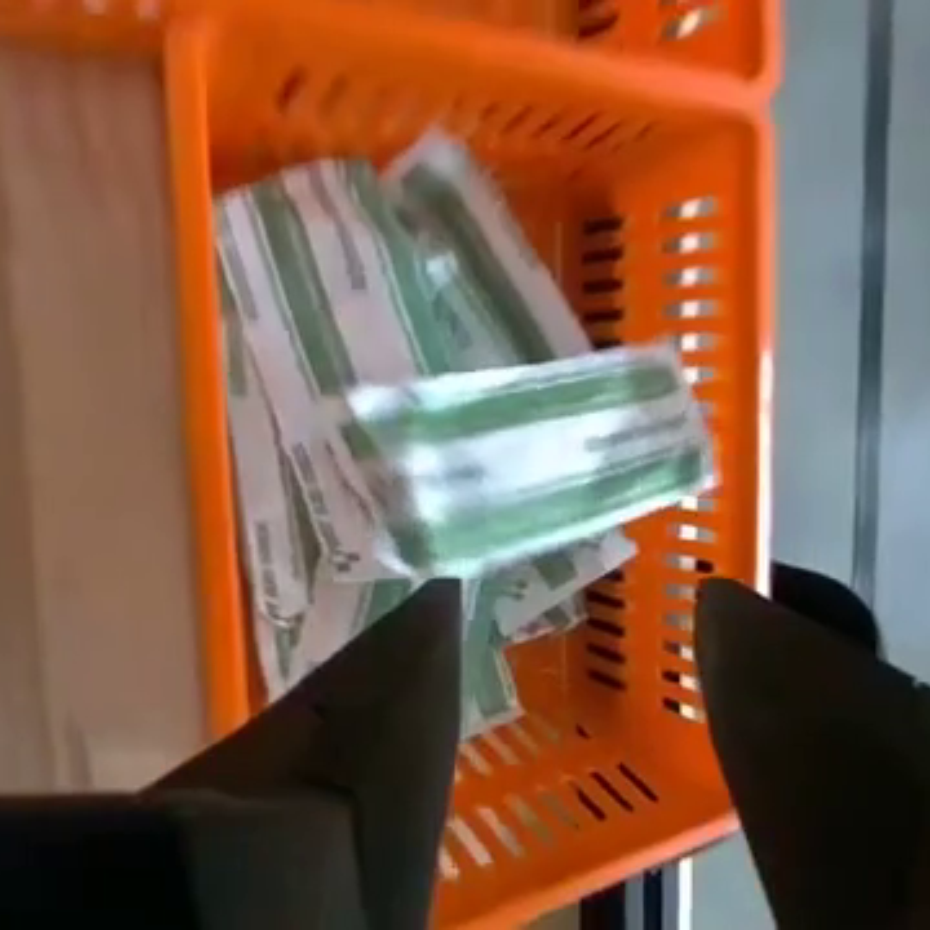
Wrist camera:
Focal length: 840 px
Sideways adjustment for the blurred white-and-green strip packet located at (525, 453), in m? Leave out the unit. Use signs: + is right.
Answer: -0.008
How far forward of the tool tip is the blurred white-and-green strip packet located at (525, 453), along the tool axis, in m? Leave out the unit.
Answer: 0.048
